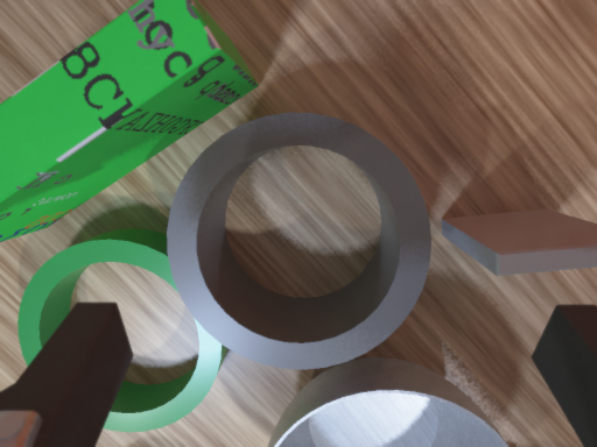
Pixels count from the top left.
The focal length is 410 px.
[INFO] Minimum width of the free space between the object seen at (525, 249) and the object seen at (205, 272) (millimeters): 17 mm
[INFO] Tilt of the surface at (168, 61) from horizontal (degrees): 0 deg
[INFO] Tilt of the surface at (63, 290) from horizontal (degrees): 90 deg
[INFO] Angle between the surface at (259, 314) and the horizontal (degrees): 90 deg
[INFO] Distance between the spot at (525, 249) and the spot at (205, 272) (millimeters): 114 mm
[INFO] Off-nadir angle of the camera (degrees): 11 deg
